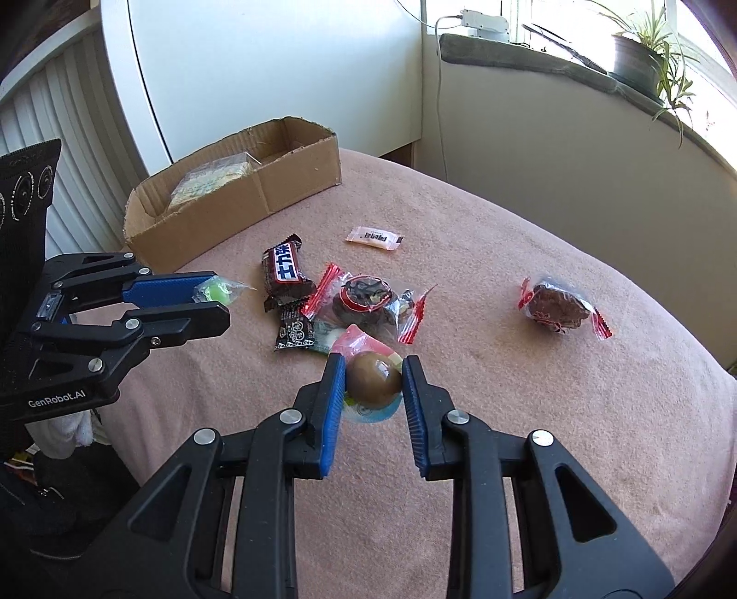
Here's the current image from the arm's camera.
The depth at the brown packaged egg at x=373, y=378 is 12 cm.
The depth at point x=475, y=191 is 67 cm.
The depth at the small white sachet at x=374, y=237 is 25 cm.
The depth at the small black patterned packet at x=295, y=332 is 19 cm.
The depth at the blanket-covered table at x=552, y=414 is 14 cm.
The depth at point x=505, y=362 is 17 cm.
